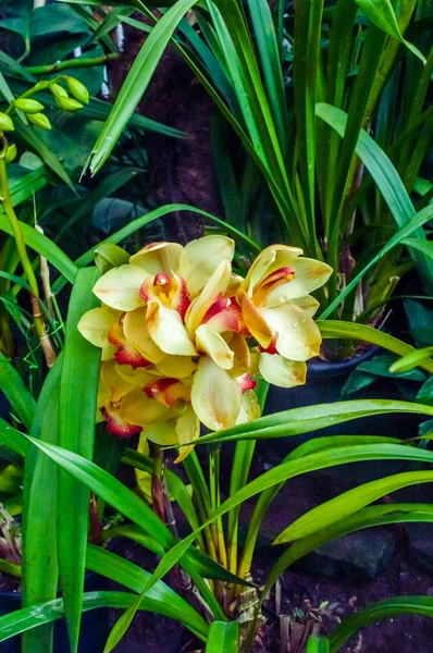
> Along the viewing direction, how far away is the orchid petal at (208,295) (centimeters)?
Its depth is about 71.4 cm.
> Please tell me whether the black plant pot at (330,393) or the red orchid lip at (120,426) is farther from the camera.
Looks like the black plant pot.
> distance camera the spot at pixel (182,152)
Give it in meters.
About 1.330 m.
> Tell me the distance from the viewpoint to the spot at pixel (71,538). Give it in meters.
Maybe 0.747 m.
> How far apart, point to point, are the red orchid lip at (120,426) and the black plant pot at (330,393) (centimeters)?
I get 56.5 cm.
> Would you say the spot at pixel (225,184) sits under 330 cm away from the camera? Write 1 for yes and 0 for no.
1
